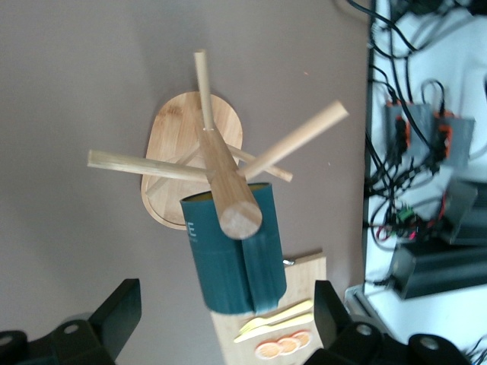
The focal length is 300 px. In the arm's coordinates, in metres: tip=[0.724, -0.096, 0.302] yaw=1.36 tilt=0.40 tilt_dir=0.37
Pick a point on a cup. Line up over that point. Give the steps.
Cup: at (221, 266)
Going straight down, the gripper lands at: (212, 236)
Offset right in the image ≈ 0.005 m
Offset up in the image ≈ -0.022 m
Image right, in the arm's axes = (cos(yaw), sin(yaw)) = (cos(1.36), sin(1.36)) = (0.209, 0.978)
Image up, in the arm's axes = (-sin(yaw), cos(yaw)) = (-0.978, 0.209)
Move = offset right · image right + offset up · image up = 0.005 · (0.209, 0.978) + (-0.022) · (-0.978, 0.209) = (0.023, 0.000) m
Goal = tip + move = (0.724, -0.096) + (0.023, 0.000) = (0.747, -0.096) m
Distance to move = √(0.023² + 0.000²) = 0.023 m
Already lined up (within 0.02 m)? 0.023 ≥ 0.02, so no
